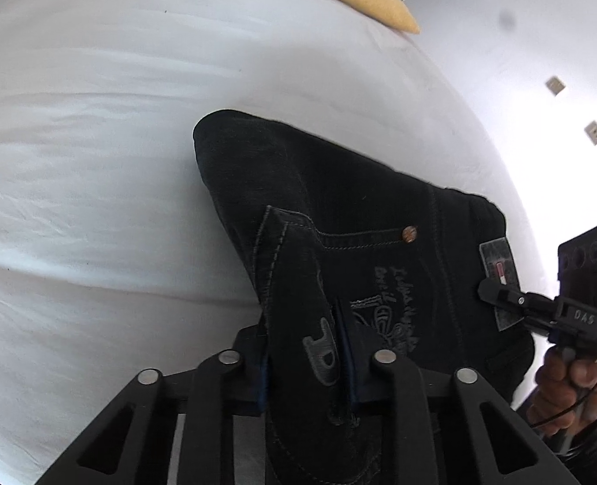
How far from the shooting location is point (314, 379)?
84mm

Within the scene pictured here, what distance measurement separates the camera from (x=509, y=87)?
3.641 ft

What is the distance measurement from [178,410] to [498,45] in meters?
2.254

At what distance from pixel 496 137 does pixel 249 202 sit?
1752 mm

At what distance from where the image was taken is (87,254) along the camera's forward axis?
0.122 m

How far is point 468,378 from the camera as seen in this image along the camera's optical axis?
6.6 centimetres

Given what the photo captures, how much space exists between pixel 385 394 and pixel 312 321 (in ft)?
0.124

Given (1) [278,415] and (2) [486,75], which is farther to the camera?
(2) [486,75]

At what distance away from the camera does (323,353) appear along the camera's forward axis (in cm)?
9.0

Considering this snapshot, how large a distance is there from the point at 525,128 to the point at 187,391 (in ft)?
5.809

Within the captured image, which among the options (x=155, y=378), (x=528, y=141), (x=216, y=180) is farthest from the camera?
(x=528, y=141)

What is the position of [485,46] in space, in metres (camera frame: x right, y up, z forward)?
(1.327, 1.405, 1.220)

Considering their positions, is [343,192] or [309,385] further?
[343,192]

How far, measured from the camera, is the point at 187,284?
0.146 metres

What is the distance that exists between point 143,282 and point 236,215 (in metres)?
0.069

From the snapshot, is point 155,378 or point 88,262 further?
point 88,262

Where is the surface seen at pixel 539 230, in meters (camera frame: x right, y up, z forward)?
(1.215, 0.054, 0.978)

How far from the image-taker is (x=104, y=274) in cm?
12.4

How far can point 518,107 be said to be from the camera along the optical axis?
42.04 inches

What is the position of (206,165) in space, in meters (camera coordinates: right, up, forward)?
(-0.050, 0.042, 0.139)

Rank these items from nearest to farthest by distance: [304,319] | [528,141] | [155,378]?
[155,378] < [304,319] < [528,141]

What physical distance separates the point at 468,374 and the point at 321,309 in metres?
0.058

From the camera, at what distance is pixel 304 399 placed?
0.082 meters
